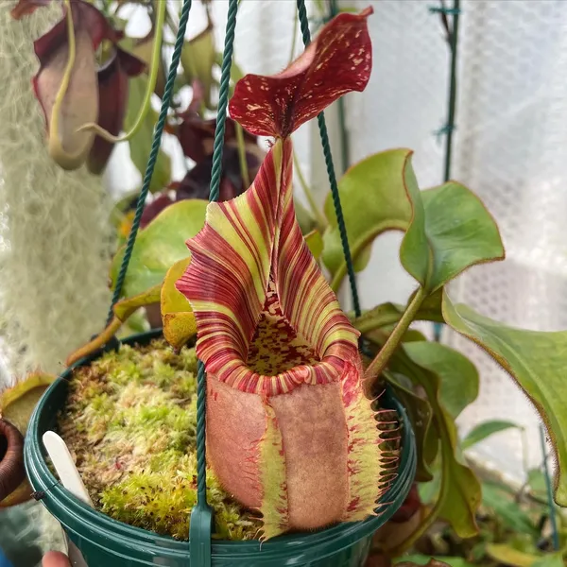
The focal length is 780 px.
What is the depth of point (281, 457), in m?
0.338
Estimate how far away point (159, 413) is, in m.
0.426
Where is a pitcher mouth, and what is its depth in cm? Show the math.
Pixel: (266, 293)
Edge pixels: (269, 151), (284, 393)
Apparent size = √((284 - 269)² + (393 - 151)²) = 242 px
Real size ≈ 11.4 cm
Distance = focal length · real size / apparent size = 780 · 11.4 / 242 = 36.7 cm
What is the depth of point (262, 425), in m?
0.343
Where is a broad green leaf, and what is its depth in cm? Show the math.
Pixel: (453, 468)
Edge pixels: (413, 343), (472, 536)
Apparent size = √((472 - 413)² + (536 - 343)²) = 202 px
Real size ≈ 12.4 cm
Distance = focal length · real size / apparent size = 780 · 12.4 / 202 = 47.9 cm
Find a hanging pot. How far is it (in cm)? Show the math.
Pixel: (175, 552)
Edge pixels: (33, 487), (370, 535)
Apparent size = √((370 - 33)² + (535 - 487)²) = 340 px
Real size ≈ 15.6 cm
Distance = focal length · real size / apparent size = 780 · 15.6 / 340 = 35.8 cm
